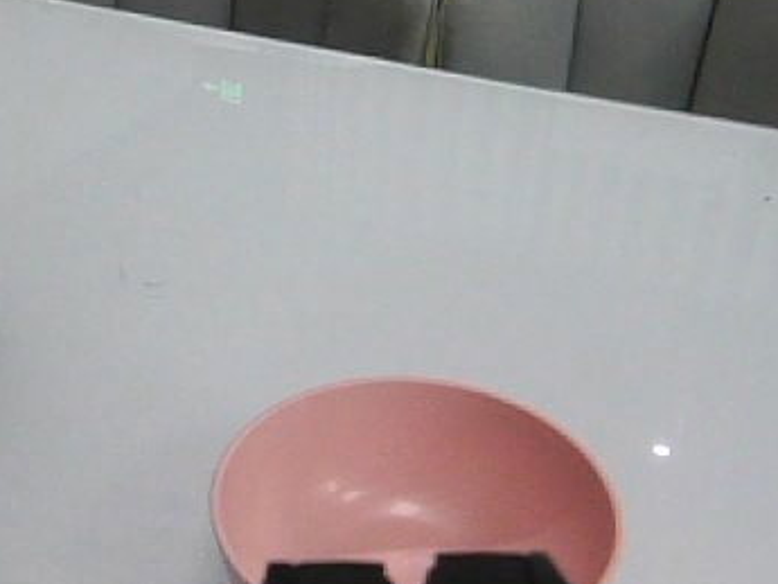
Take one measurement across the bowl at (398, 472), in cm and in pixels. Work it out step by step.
True size ≈ 13.4 cm
Edges: (213, 505), (616, 505)
Size in the image = 616 - 213 = 403 px
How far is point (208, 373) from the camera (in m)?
0.52
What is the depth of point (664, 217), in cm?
69.2
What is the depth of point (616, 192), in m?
0.72
